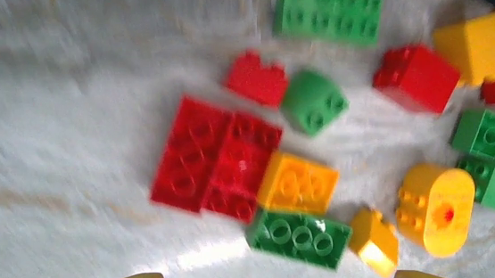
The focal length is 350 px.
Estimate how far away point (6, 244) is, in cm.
20.2
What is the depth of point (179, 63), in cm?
21.1
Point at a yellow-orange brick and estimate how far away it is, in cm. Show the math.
Location: (297, 185)
Edges: (289, 211), (307, 160)
Apparent size = sqrt((307 - 289)^2 + (211 - 160)^2) = 54 px
Physical size ≈ 3.3 cm
Distance = focal length * physical size / apparent size = 350 * 3.3 / 54 = 21.4 cm
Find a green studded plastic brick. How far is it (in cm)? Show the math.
Location: (309, 239)
Edges: (252, 224), (345, 248)
Apparent size = sqrt((345 - 252)^2 + (248 - 224)^2) = 96 px
Physical size ≈ 6.6 cm
Distance = focal length * physical size / apparent size = 350 * 6.6 / 96 = 24.1 cm
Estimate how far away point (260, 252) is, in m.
0.245
